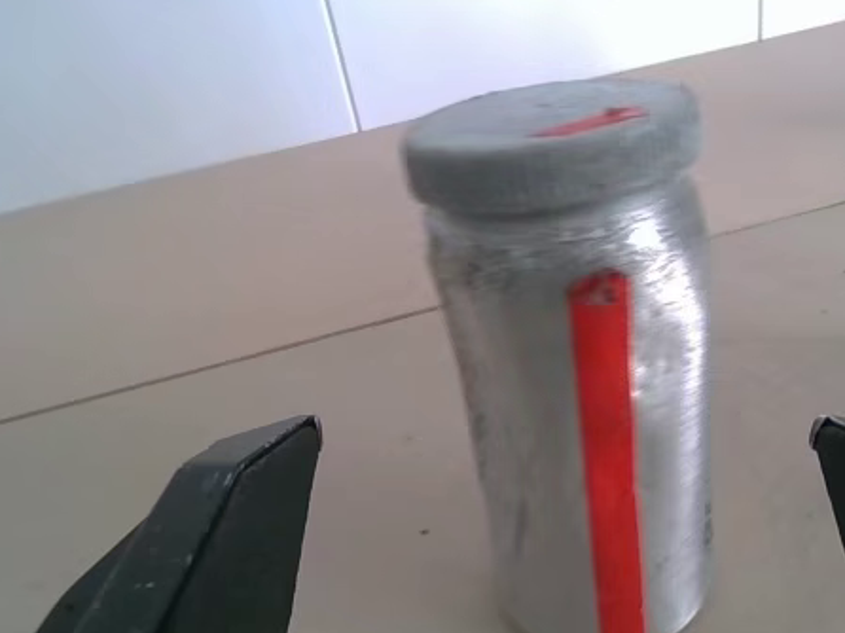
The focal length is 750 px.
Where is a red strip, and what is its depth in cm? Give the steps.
Pixel: (607, 457)
Endpoints: (585, 467), (636, 465)
Span in the image = sqrt((636 - 585)^2 + (467 - 465)^2) = 51 px
Real span: about 1.0 cm
Depth = focal length * real span / span in the image = 750 * 1.0 / 51 = 14.7 cm
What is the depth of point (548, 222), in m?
0.120
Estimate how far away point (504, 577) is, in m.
0.175
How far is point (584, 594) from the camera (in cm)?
16.2
